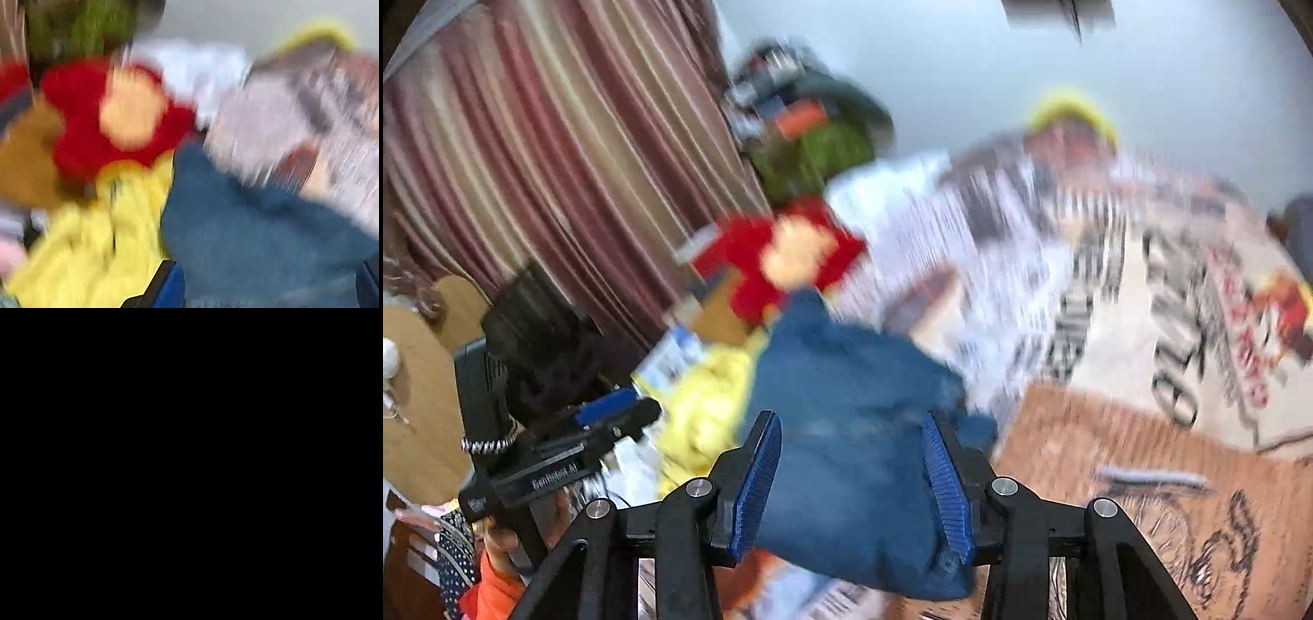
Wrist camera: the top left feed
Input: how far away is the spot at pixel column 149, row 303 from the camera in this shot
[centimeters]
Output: It's about 9.0 cm away.
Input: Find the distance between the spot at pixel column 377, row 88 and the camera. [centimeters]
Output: 67.9 cm.
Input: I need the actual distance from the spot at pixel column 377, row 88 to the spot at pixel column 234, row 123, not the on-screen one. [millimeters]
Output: Roughly 386 mm in a straight line.
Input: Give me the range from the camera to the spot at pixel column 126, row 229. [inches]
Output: 14.3 in from the camera.
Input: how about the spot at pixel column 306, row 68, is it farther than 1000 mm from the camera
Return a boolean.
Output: False
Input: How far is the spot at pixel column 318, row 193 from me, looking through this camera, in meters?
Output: Roughly 0.460 m.
